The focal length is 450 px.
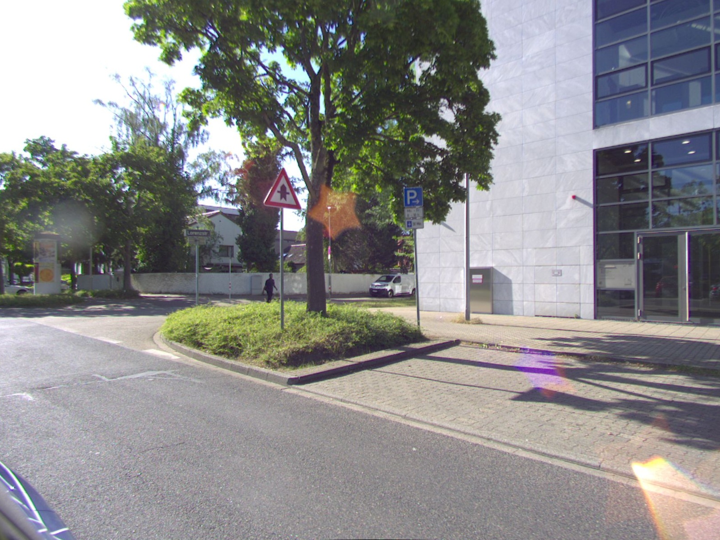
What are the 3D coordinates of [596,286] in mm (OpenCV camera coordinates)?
(7384, 504, 13725)

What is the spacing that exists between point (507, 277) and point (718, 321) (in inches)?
239

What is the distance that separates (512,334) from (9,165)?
29015 mm

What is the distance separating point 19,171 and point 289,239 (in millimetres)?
49795

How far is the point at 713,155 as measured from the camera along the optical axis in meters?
11.7

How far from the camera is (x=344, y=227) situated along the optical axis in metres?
40.6

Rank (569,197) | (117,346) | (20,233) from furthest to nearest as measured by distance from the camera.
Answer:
1. (20,233)
2. (569,197)
3. (117,346)

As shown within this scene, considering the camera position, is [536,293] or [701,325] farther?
[536,293]

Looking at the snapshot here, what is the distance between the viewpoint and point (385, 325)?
9083 millimetres

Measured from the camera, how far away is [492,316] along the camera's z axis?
1546 centimetres

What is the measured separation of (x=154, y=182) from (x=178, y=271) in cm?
909

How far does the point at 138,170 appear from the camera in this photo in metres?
26.8

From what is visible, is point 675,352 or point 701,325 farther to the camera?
point 701,325

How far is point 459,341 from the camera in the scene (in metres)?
9.46

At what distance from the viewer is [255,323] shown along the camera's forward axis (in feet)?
30.5

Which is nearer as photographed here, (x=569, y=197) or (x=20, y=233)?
(x=569, y=197)

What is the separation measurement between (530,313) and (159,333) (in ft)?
38.0

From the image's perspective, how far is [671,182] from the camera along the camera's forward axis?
69.0 feet

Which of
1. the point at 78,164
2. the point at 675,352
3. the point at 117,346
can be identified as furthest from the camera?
the point at 78,164

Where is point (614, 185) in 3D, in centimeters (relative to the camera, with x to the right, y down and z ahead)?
(1128, -364, 1938)

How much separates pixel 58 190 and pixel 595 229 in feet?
85.6

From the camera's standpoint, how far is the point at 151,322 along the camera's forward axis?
1569 cm

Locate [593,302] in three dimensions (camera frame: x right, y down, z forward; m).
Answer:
(7.33, 0.98, 13.78)
